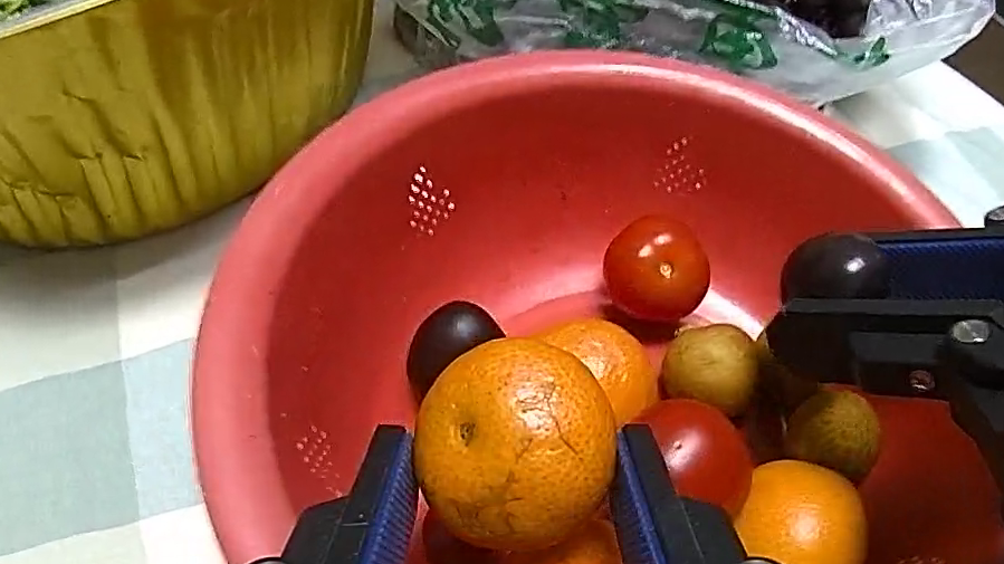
Assuming they are the same real size, which would fill more of this camera's frame, the orange located at <516, 430> or the red colander?
(A) the red colander (B) the orange
Answer:
(B)
Suppose the planner mirrors the frame horizontally. Which side, right or left, holds the gold foil container located at <118, 112>?
(A) left (B) right
Answer:
(B)
If each object's y is its pixel distance from the top edge of the image, which is nearer zero, the orange located at <516, 430> or the red colander?
(A) the red colander (B) the orange
Answer:
(A)
Which side of the photo, bottom or top, should a crop start from so that the orange located at <516, 430> disappears before the red colander?
(A) top (B) bottom
Answer:
(B)
Going by the picture, should the gold foil container located at <118, 112> be shifted right or left to make it less off-centre?
(A) right (B) left
Answer:
(A)
